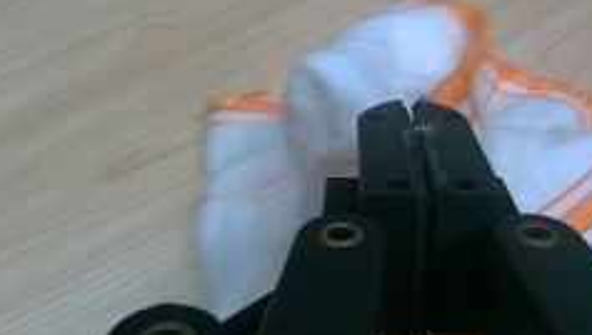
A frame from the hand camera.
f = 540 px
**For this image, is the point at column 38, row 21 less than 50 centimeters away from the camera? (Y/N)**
Y

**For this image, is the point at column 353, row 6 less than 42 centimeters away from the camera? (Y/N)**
Y

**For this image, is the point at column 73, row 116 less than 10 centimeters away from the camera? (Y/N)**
N

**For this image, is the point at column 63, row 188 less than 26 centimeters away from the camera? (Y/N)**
Y

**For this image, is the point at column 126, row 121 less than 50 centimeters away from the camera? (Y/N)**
Y

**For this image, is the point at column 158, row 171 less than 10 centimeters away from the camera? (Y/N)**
N

